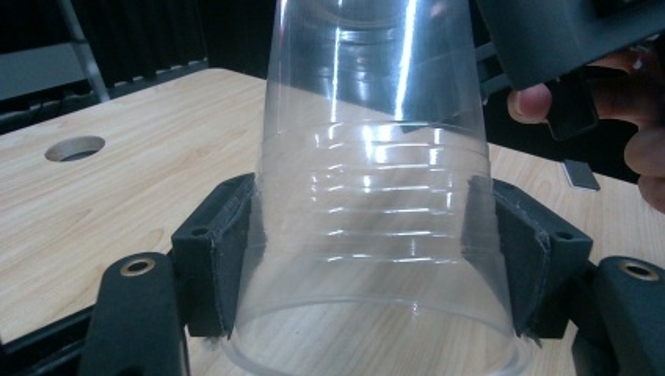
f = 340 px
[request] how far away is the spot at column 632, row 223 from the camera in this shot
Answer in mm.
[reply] Its depth is about 263 millimetres.
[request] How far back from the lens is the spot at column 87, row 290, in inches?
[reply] Looks like 7.9 inches.
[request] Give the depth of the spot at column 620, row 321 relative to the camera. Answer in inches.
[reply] Around 2.0 inches.
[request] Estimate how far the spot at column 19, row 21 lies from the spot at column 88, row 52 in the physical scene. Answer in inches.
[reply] My estimate is 16.1 inches.
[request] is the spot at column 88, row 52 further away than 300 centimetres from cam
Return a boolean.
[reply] False
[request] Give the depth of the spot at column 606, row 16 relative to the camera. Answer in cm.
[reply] 6.8 centimetres, roughly.
